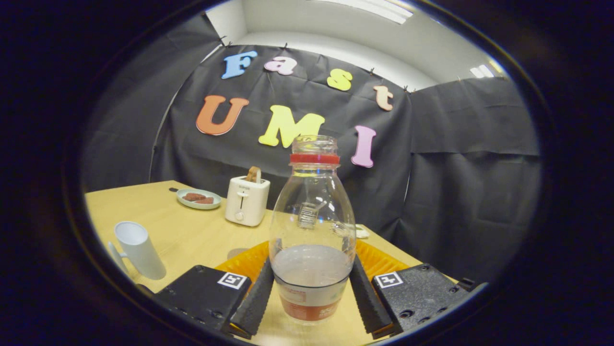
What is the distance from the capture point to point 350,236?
0.096m

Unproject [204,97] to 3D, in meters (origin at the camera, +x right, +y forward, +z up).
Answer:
(-0.725, 0.729, 0.623)

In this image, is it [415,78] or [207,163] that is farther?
[415,78]

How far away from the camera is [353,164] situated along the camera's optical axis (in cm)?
92.9

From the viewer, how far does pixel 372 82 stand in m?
0.996

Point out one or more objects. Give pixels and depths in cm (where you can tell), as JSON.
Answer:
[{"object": "red ring", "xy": [314, 158]}, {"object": "orange ribbed mat", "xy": [249, 262], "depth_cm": 9.5}, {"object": "bench", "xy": [192, 235], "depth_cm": 29.3}, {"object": "bottle", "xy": [312, 226], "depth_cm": 8.9}]

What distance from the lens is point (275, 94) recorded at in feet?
2.743

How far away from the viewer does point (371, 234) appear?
24.76 inches

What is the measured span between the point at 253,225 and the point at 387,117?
1.136 metres

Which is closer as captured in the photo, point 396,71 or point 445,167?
point 445,167

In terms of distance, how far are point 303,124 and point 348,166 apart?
390 millimetres

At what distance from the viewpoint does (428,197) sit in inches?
33.45

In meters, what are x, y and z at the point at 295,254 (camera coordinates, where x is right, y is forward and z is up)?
(-0.010, 0.088, -0.055)

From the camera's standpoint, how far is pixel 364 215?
95.2 cm

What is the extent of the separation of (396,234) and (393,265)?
1149 millimetres

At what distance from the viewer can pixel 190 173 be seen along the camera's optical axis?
0.720m

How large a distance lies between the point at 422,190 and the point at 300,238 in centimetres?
112.5

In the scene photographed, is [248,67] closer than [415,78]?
Yes
